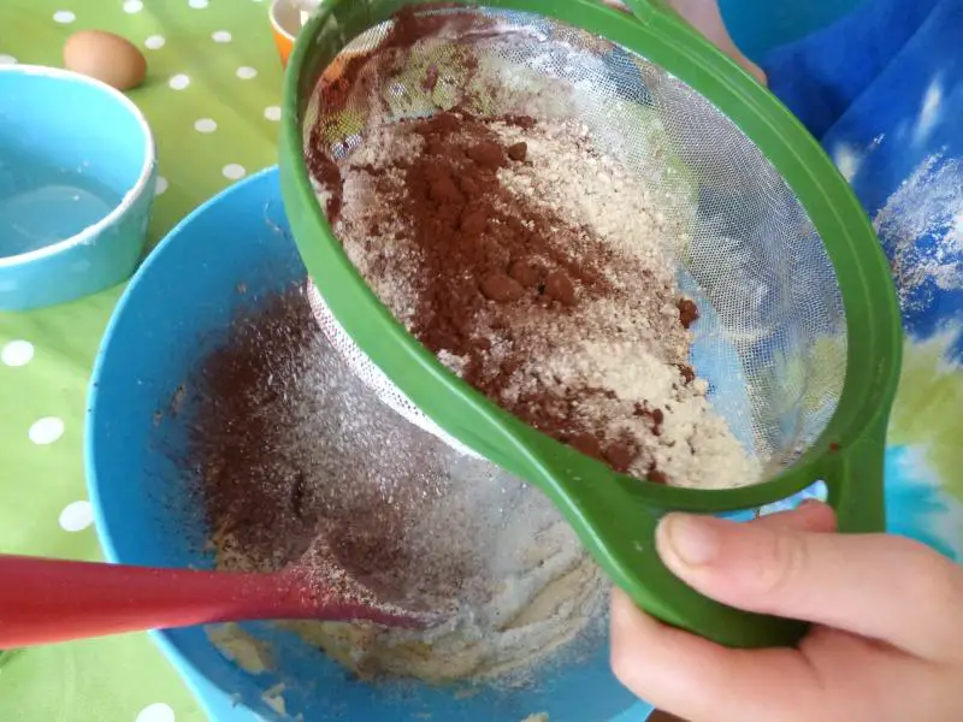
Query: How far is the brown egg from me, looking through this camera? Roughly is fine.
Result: ~71 cm
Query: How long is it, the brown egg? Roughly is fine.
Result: ~6 cm
